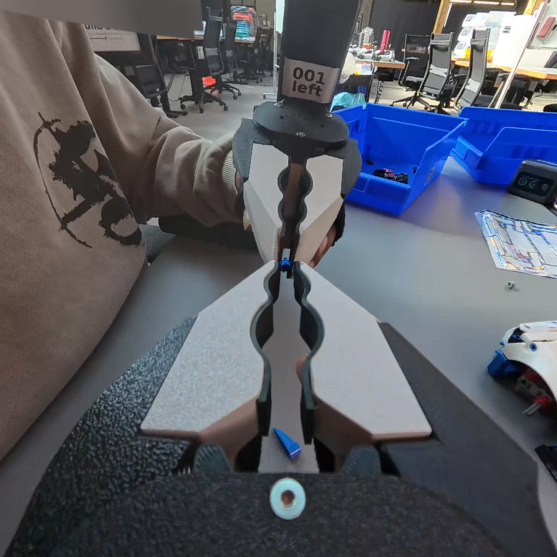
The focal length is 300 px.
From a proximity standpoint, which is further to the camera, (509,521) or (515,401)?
(515,401)

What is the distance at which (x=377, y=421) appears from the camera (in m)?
0.06

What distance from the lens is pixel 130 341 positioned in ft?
0.85

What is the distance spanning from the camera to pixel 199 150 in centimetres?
36.6

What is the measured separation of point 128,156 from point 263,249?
280 millimetres

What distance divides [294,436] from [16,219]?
0.771 feet

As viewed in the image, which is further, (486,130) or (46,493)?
(486,130)

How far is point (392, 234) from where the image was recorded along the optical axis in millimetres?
420

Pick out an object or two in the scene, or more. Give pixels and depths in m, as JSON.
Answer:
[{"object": "sticker sheet", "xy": [556, 251], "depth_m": 0.394}]

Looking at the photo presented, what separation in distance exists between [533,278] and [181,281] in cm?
41.1

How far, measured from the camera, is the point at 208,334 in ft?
0.29

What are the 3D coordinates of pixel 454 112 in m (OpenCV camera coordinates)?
(2.419, -2.268, 4.105)

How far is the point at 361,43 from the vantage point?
368.7cm

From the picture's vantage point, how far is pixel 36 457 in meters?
0.18

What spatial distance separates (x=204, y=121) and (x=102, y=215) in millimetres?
4250

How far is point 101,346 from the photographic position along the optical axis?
0.833 ft

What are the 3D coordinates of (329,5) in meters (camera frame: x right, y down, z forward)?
(0.030, -0.157, 0.178)

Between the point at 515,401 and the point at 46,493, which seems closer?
the point at 46,493
